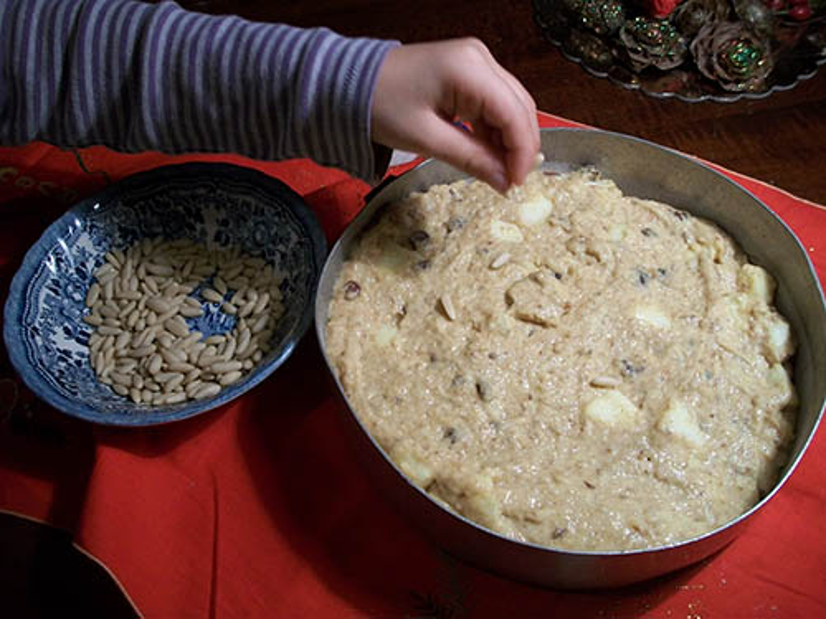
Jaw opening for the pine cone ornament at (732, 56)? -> About 4 cm.
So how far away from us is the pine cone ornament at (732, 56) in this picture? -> About 58 cm.
